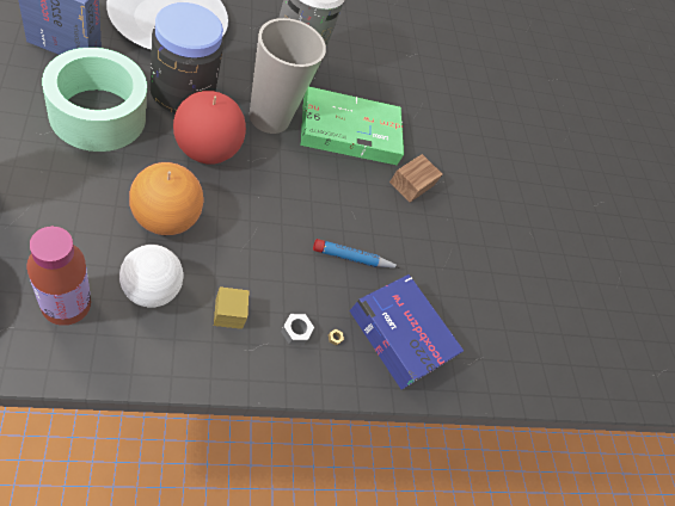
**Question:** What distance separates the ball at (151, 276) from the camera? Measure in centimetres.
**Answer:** 46.0

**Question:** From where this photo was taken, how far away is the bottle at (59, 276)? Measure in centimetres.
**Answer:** 40.1

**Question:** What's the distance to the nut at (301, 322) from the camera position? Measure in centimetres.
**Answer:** 53.6

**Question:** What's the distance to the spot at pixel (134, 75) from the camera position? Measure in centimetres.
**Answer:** 57.0

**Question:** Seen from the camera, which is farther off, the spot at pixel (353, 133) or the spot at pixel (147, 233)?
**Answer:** spot at pixel (353, 133)

